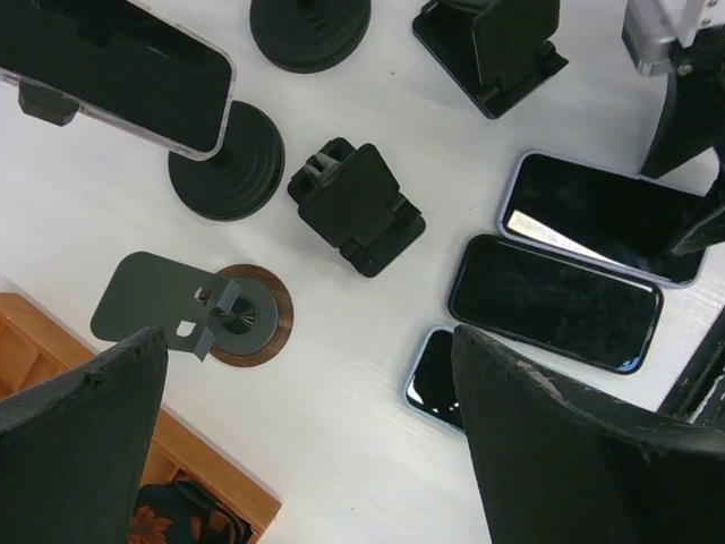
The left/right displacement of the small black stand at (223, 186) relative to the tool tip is 3.1 inches to the left.
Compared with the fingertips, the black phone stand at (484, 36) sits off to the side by 4.7 inches to the right.
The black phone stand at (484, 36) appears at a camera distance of 13.0 inches.
